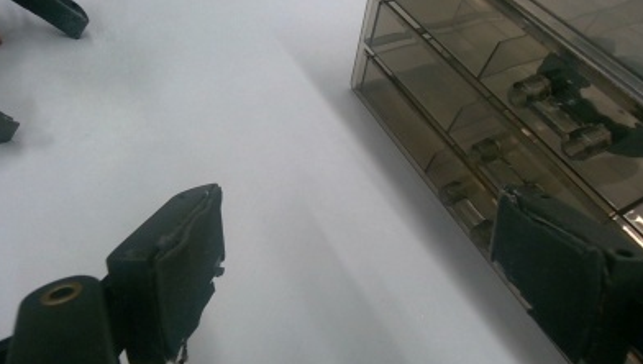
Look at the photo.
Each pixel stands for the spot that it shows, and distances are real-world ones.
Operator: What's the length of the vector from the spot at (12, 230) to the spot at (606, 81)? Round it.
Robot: 25 cm.
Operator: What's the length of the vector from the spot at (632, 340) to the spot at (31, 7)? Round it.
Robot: 33 cm.
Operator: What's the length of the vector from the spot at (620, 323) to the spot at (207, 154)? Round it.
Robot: 19 cm.
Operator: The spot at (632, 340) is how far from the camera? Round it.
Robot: 6 cm.
